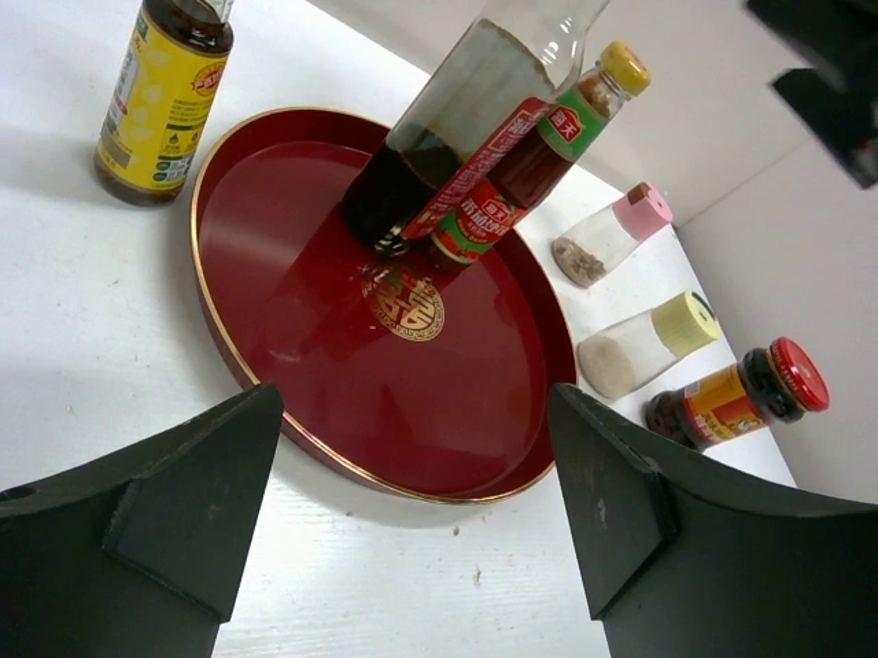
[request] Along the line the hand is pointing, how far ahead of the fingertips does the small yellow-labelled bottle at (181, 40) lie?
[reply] 15.4cm
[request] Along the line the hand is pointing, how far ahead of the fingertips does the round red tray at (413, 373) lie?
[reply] 12.1cm
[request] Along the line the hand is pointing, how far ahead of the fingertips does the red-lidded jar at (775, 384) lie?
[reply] 15.7cm
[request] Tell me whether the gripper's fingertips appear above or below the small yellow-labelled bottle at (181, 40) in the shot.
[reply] Below
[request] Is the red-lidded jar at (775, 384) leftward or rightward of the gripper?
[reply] Right
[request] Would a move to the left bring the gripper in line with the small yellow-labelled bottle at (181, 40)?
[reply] Yes
